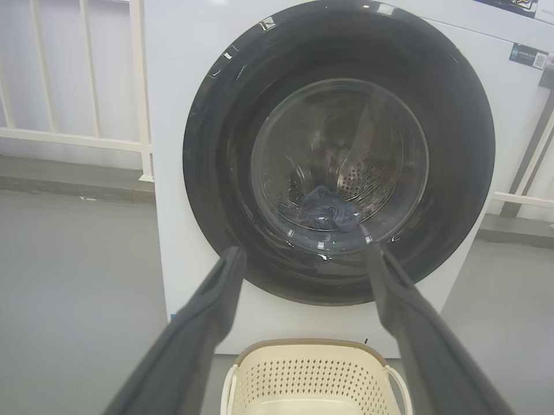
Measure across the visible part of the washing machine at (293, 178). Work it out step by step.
Physical span ≈ 55.0 cm
Opposite edges: (156, 178), (497, 178)
Apparent span = 497 - 156 = 341 px
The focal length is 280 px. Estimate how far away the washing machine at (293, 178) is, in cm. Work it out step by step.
Depth = focal length × physical span / apparent span = 280 × 55.0 / 341 = 45.2 cm
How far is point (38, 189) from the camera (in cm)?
113.1
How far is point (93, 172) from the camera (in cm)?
123.6
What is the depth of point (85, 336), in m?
0.632
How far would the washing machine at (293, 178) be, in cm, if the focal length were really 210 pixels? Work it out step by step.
Depth = focal length × physical span / apparent span = 210 × 55.0 / 341 = 33.9 cm
